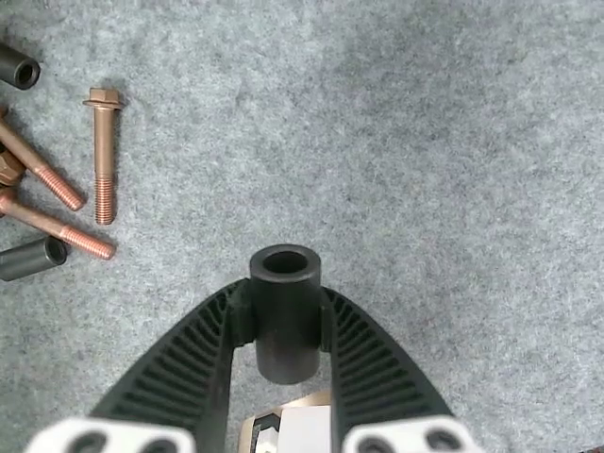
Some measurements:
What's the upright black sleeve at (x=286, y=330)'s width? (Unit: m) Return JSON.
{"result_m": 0.019}
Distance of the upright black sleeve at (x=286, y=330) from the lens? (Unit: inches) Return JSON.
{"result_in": 4.7}
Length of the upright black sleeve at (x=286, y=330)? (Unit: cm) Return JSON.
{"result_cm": 4.3}
